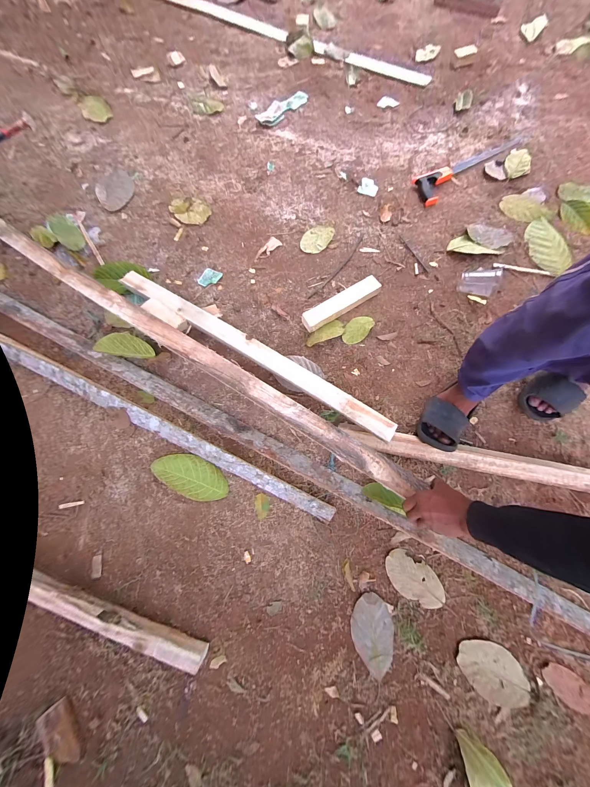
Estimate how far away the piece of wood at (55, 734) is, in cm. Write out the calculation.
Opposite edges: (59, 698), (76, 763)
Real size ≈ 15.6 cm
Size in pixels = sqrt((76 - 59)^2 + (763 - 698)^2) = 67 px
Focal length ≈ 270 px
Depth = focal length * real size / size in pixels = 270 * 15.6 / 67 = 62.9 cm
